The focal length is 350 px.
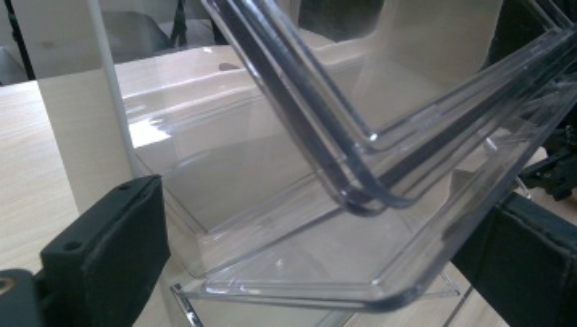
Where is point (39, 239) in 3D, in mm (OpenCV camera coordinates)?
(-184, 56, 247)

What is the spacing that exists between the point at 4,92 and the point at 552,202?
624mm

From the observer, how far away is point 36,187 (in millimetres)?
282

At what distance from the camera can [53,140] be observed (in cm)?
32.7

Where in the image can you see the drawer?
(365,219)

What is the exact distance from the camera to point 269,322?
0.768 feet

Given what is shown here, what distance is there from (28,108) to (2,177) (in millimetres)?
109

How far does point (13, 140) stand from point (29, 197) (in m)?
0.08

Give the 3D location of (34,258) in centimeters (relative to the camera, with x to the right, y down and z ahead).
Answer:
(-18.0, 6.7, 23.5)

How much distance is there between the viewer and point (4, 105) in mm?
356

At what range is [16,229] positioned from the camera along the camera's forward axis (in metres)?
0.25

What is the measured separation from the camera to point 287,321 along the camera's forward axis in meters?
0.24

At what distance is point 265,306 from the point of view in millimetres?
242

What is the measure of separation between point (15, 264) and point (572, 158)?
1.561 feet

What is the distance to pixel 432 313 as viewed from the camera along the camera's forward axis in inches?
10.47

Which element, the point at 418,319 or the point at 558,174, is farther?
the point at 558,174
